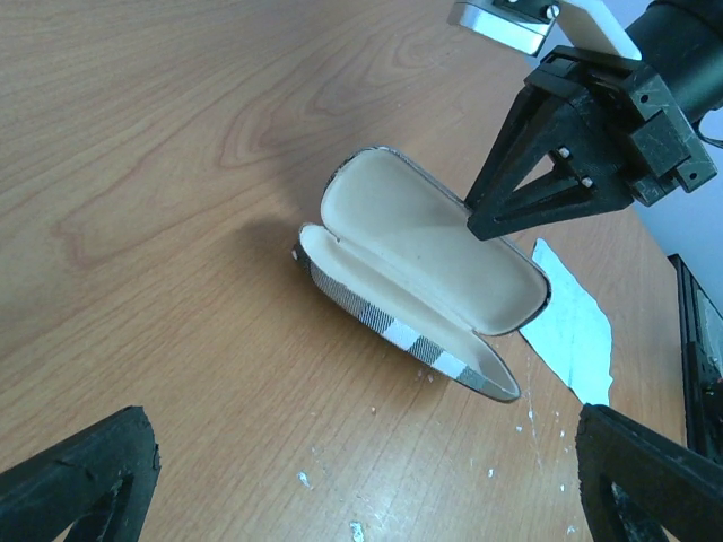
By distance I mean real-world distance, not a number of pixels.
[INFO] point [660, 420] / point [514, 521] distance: 29.4 centimetres
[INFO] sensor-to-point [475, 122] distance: 46.7 centimetres
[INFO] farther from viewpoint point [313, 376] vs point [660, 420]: point [660, 420]
